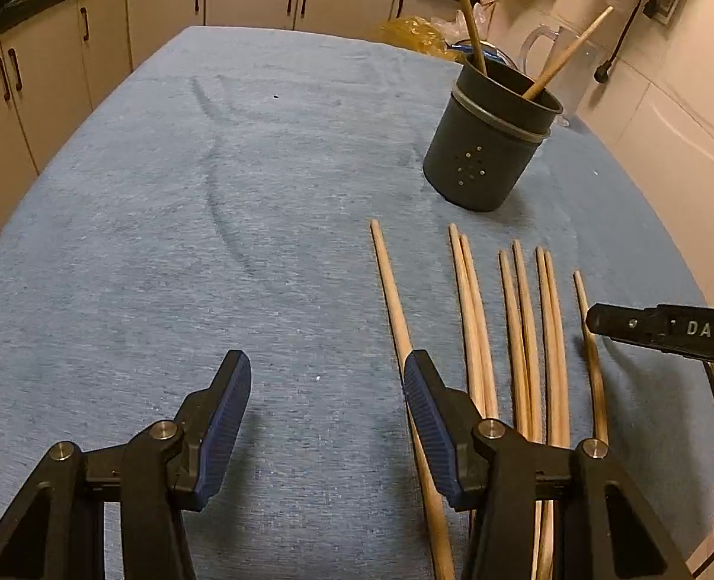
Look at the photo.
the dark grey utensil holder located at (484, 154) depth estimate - 22.5 centimeters
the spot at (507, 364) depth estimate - 18.8 centimeters
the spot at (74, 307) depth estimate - 14.3 centimeters
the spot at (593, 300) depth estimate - 23.9 centimeters
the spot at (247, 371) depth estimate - 11.7 centimeters
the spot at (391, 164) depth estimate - 27.2 centimeters
